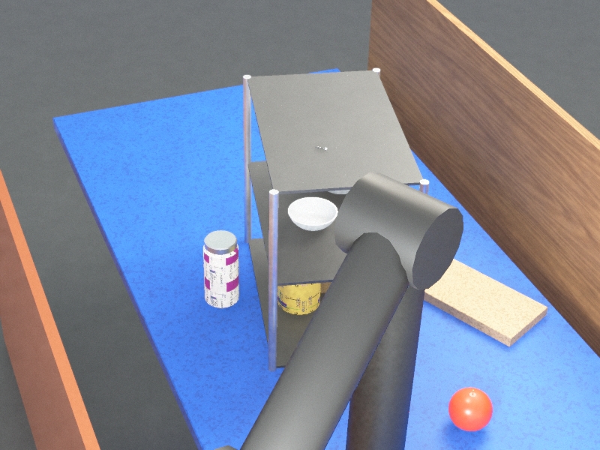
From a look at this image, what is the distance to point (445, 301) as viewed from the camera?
2.200 metres

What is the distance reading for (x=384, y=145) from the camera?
196.8 centimetres

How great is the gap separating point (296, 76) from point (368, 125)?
0.216m

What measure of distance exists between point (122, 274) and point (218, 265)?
257 mm

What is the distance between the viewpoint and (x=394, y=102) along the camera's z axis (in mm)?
2944

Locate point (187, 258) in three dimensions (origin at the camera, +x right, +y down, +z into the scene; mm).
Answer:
(-227, 68, 2329)

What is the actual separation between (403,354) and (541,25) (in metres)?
3.561

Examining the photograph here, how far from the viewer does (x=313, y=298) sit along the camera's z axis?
216.6cm

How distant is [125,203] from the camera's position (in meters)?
2.483

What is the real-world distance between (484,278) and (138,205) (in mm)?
756

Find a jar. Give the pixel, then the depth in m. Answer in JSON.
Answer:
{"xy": [221, 269], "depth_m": 2.142}

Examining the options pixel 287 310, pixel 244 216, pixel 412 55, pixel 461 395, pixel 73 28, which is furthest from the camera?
pixel 73 28

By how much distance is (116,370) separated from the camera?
9.847 feet

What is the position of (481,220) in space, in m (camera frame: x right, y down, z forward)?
(0.416, -0.009, 2.633)

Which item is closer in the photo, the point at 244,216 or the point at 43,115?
the point at 244,216

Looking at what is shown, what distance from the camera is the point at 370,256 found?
1303mm

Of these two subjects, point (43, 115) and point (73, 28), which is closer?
point (43, 115)

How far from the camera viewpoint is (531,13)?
4.828m
